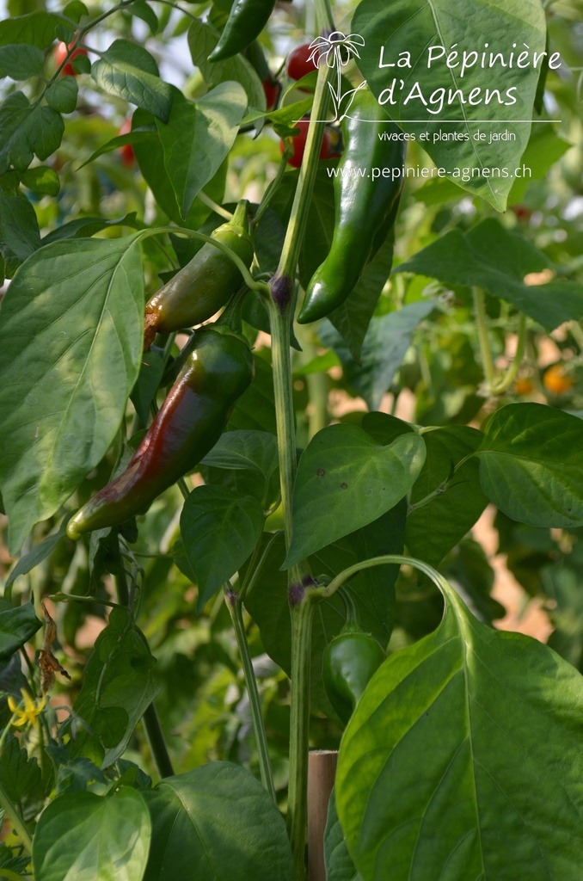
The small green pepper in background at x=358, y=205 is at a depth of 56.8 cm.
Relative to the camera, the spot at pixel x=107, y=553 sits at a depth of 61.1 cm.
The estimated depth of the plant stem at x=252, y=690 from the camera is 56.4 cm.
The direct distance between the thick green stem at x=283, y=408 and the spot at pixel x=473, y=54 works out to 15.0 cm.
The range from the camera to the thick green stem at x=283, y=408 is 54.1 cm.
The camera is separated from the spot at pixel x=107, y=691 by 60.4 cm.
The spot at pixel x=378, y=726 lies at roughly 47.5 cm from the camera.
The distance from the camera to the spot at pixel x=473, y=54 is 50.8 cm.
